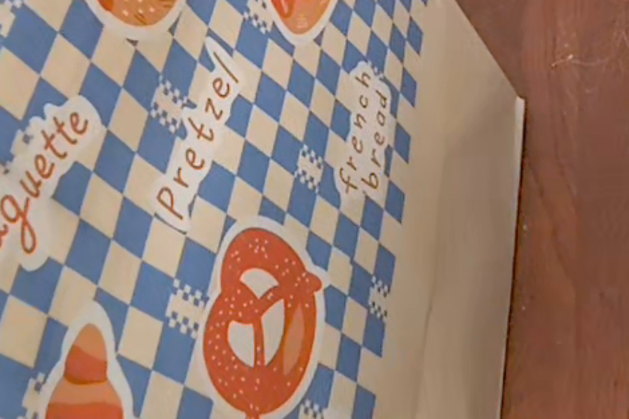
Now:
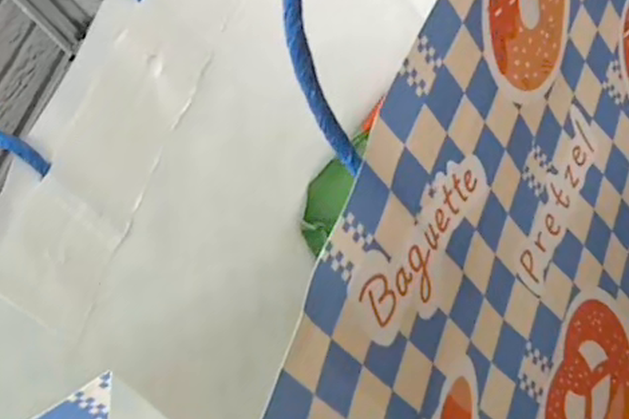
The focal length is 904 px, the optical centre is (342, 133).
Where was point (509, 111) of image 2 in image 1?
[122, 48]
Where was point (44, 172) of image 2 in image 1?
out of view
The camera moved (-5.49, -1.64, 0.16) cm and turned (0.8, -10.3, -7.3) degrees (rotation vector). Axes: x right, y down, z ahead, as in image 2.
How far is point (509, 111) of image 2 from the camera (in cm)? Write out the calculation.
Match in image 1: (122, 48)
Lens distortion: small
With the camera's turn undone = (122, 48) rotated by (-0.8, 10.3, 7.3) degrees = (300, 46)
Disparity in x = 300 − 509 = -209 px
Pixels from centre = 300 − 342 = -42 px
Depth = (focal length × move right − pixels from centre × move ahead) / disparity = (904 × (-5.49) − (-42) × 0.16) / (-209) = (-4962.96 − (-6.72)) / (-209) = -4956.24 / (-209) = 23.7 cm
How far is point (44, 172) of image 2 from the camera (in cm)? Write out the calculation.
Match in image 1: out of view, so can't triangulate
Depth by eye ≈ 29.4 cm
